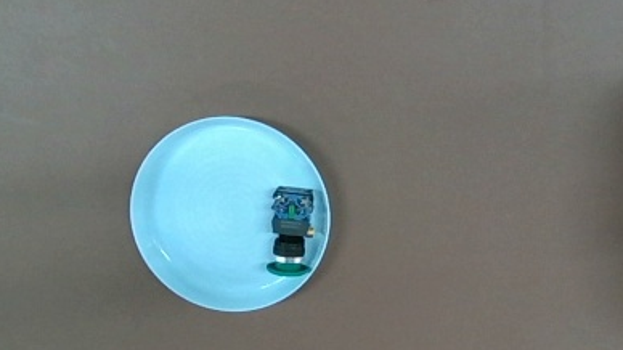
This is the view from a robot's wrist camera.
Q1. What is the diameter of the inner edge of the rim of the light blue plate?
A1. Around 17 cm

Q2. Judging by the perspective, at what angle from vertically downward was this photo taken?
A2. Around 12 degrees

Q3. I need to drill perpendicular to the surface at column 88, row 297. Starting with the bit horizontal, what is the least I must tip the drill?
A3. Around 90 degrees

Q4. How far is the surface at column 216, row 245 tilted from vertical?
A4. Around 87 degrees

